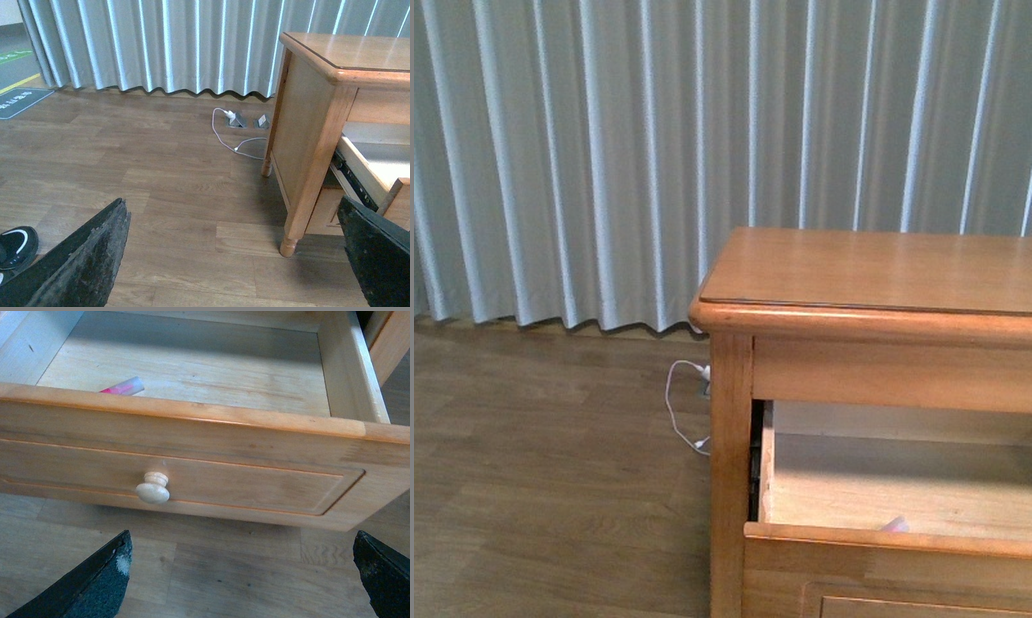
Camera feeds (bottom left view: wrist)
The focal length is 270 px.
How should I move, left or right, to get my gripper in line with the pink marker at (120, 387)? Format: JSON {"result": "left"}
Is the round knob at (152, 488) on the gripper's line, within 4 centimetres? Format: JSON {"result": false}
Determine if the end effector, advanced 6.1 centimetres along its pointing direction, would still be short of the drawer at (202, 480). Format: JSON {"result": true}
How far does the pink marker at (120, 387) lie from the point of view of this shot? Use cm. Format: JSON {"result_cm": 29}
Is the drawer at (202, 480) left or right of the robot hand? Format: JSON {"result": "left"}
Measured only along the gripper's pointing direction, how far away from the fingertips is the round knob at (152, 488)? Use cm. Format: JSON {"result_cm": 9}
